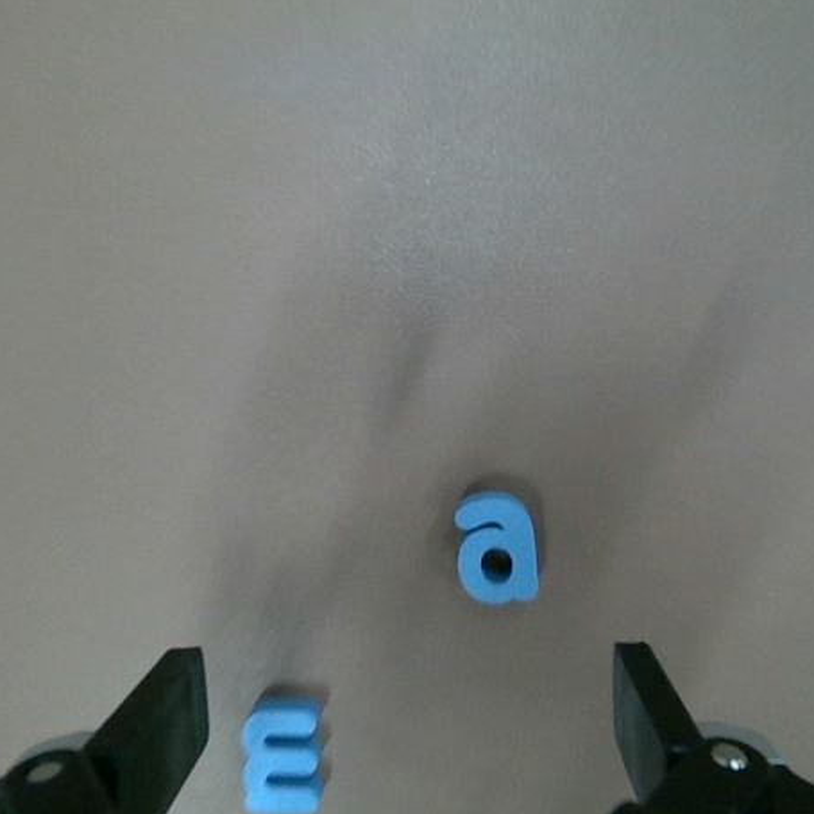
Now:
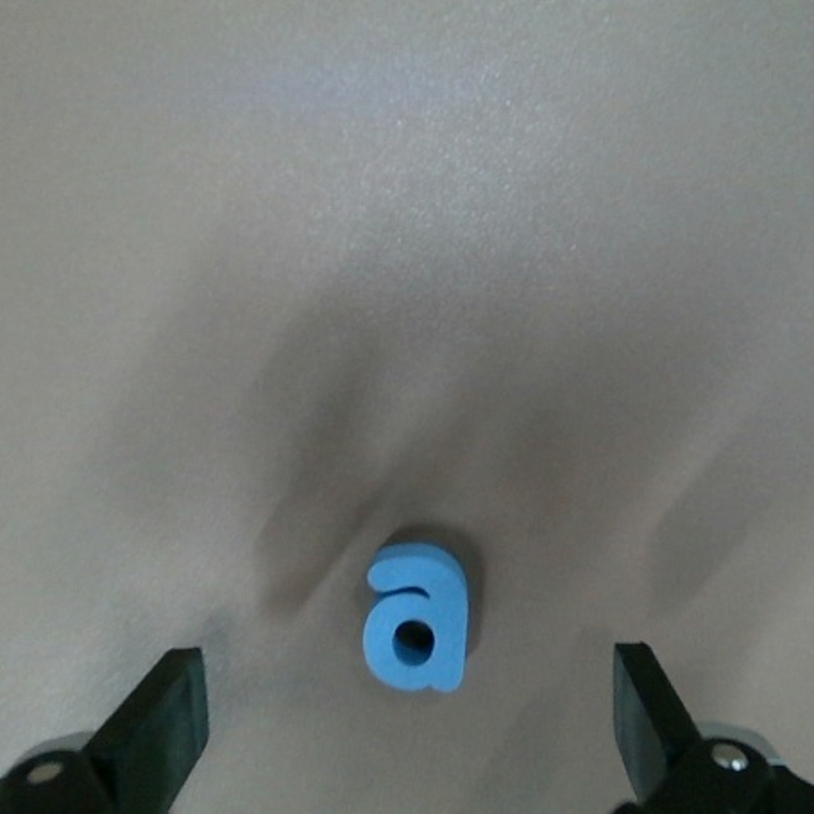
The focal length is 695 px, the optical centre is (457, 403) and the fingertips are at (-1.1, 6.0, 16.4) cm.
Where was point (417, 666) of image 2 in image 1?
[502, 583]
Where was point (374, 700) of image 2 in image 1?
[472, 614]
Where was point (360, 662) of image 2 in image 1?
[457, 585]
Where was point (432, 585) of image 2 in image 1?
[505, 520]
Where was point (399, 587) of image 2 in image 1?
[481, 524]
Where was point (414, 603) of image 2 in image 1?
[493, 535]
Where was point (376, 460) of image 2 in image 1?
[450, 429]
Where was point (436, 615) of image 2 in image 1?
[511, 542]
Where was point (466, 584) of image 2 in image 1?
[531, 517]
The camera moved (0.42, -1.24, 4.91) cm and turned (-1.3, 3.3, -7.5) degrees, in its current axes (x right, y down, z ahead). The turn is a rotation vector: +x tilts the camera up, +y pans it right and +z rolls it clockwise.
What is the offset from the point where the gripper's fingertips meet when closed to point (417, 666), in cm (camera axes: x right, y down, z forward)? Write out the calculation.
Same point in image 1: (502, 583)
Lens distortion: small
With the camera's turn undone = (502, 583) rotated by (1.3, -3.3, 7.5) degrees = (439, 568)
Shift in y = 568 - 666 = -98 px
Pixels from centre = 568 - 403 = 165 px
Depth = (focal length × move down - pixels from centre × move ahead) / shift = (695 × (-1.24) - 165 × 4.91) / (-98) = (-861.8 - 810.15) / (-98) = -1671.95 / (-98) = 17.1 cm
Right of the camera = (x - centre x) × depth / focal length = (417 - 457) × 17.1 / 695 = -1.0 cm
Down from the camera = (y - centre y) × depth / focal length = (666 - 403) × 17.1 / 695 = 6.5 cm
Offset = (right, down, depth) - fingertips = (-1.0, 6.5, 17.1) - (-1.1, 6.0, 16.4) = (0.1, 0.5, 0.7) cm
If I closed now, would that point be between the fingertips? maybe
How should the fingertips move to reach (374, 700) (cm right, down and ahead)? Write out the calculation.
Same point in image 1: (472, 614)
Lens distortion: small
With the camera's turn undone = (472, 614) rotated by (1.3, -3.3, 7.5) degrees = (406, 595)
Shift in y = 595 - 700 = -105 px
Pixels from centre = 595 - 403 = 192 px
Depth = (focal length × move down - pixels from centre × move ahead) / shift = (695 × (-1.24) - 192 × 4.91) / (-105) = (-861.8 - 942.72) / (-105) = -1804.52 / (-105) = 17.2 cm
Right of the camera = (x - centre x) × depth / focal length = (374 - 457) × 17.2 / 695 = -2.1 cm
Down from the camera = (y - centre y) × depth / focal length = (700 - 403) × 17.2 / 695 = 7.4 cm
Offset = (right, down, depth) - fingertips = (-2.1, 7.4, 17.2) - (-1.1, 6.0, 16.4) = (-1.0, 1.4, 0.8) cm
If I closed now, would that point be between the fingertips? maybe
